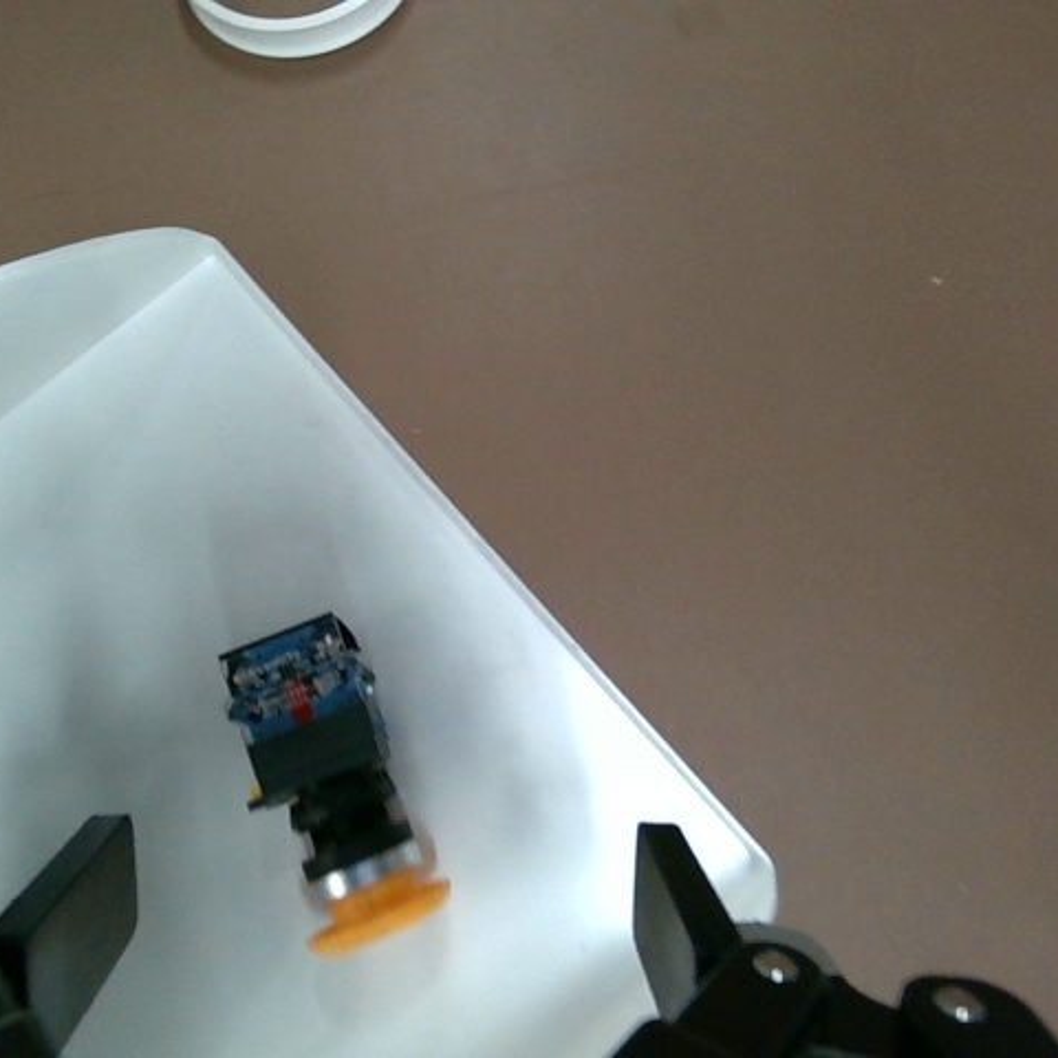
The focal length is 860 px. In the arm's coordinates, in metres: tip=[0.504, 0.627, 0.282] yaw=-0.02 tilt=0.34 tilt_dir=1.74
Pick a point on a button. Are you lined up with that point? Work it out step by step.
Button: pixel (316, 765)
Going straight down, the gripper lands at: (427, 803)
Gap right in the image ≈ -0.026 m
Gap up in the image ≈ 0.011 m
Image right, in the arm's axes = (cos(yaw), sin(yaw)) = (cos(-0.02), sin(-0.02)) = (1.000, -0.020)
Image up, in the arm's axes = (-sin(yaw), cos(yaw)) = (0.020, 1.000)
Move = gap right × image right + gap up × image up = -0.026 × (1.000, -0.020) + 0.011 × (0.020, 1.000) = (-0.026, 0.012) m
Goal = tip + move = (0.504, 0.627) + (-0.026, 0.012) = (0.478, 0.639) m
Distance to move = √((-0.026)² + 0.012²) = 0.029 m
Lined up (within 0.02 m)? 0.029 ≥ 0.02, so no
